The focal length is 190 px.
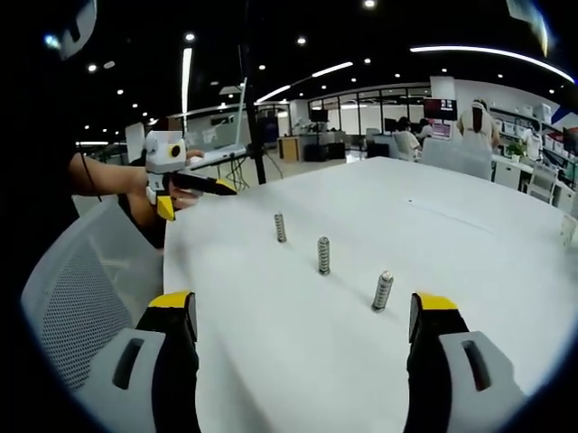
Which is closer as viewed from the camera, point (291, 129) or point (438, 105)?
point (438, 105)

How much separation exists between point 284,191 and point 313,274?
0.40 m

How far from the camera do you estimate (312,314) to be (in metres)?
0.20

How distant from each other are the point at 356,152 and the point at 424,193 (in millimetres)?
5209

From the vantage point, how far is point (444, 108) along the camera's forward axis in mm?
2243

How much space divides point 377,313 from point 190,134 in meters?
6.02

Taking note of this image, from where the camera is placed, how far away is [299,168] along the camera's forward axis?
4.51m

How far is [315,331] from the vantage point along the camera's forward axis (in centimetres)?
18.0

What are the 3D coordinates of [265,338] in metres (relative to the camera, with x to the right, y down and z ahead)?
(-0.033, 0.136, 0.175)

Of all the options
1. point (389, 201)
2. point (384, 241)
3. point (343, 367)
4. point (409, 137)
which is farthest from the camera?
point (409, 137)

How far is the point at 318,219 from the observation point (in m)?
0.42

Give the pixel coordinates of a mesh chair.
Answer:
[77,290]

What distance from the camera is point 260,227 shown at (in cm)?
41.8

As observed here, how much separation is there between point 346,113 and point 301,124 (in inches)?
61.66

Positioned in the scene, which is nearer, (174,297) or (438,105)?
(174,297)

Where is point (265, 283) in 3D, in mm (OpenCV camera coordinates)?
(-43, 100, 259)

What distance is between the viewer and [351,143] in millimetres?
5465

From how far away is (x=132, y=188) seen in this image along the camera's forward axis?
282mm
